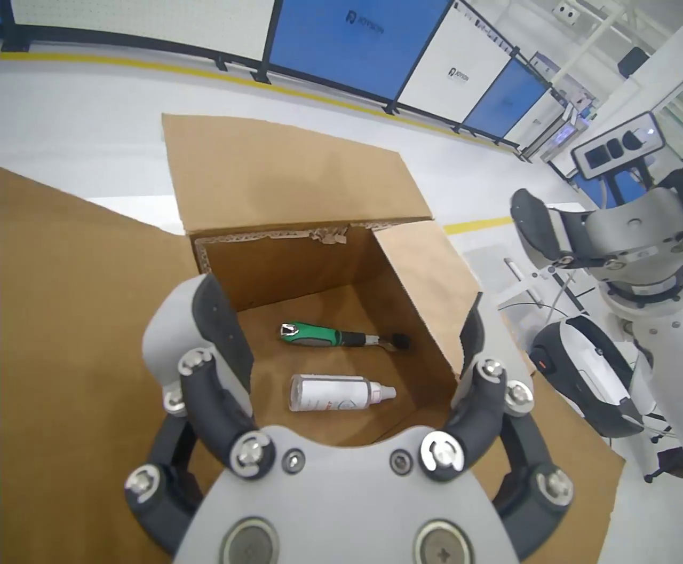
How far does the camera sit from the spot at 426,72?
about 257.0 cm
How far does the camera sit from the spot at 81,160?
about 98.5 cm
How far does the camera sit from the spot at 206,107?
about 152.1 cm
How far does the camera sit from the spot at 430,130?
about 305.6 cm
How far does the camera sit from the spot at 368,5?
about 182.2 cm
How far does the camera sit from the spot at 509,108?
about 364.2 cm
